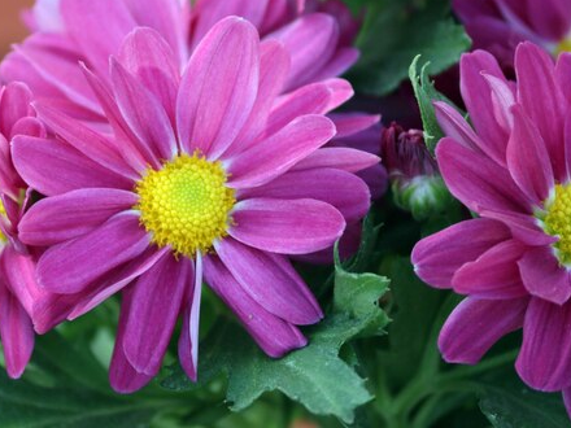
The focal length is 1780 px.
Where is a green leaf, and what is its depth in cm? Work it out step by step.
Pixel: (305, 363)
Endpoints: (168, 387), (386, 322)
Size in the image = √((386 - 168)² + (387 - 322)²) = 227 px
Physical size ≈ 3.4 cm
Depth = focal length × physical size / size in the image = 1780 × 3.4 / 227 = 26.7 cm
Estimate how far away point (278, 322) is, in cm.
26.7
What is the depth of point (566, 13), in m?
0.314
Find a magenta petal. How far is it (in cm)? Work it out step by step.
Pixel: (218, 88)
Endpoints: (199, 149), (239, 18)
Size in the image = √((239 - 199)² + (149 - 18)²) = 137 px
Physical size ≈ 2.1 cm
Depth = focal length × physical size / size in the image = 1780 × 2.1 / 137 = 27.3 cm
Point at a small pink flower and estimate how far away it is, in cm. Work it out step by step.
Pixel: (191, 193)
Endpoints: (43, 322), (343, 81)
Size in the image = √((343 - 43)² + (322 - 81)²) = 385 px
Physical size ≈ 5.8 cm
Depth = focal length × physical size / size in the image = 1780 × 5.8 / 385 = 26.8 cm
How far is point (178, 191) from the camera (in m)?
0.279
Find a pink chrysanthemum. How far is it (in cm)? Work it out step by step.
Pixel: (182, 29)
Endpoints: (31, 11), (348, 65)
Size in the image = √((348 - 31)² + (65 - 11)²) = 322 px
Physical size ≈ 5.3 cm
Depth = focal length × physical size / size in the image = 1780 × 5.3 / 322 = 29.3 cm
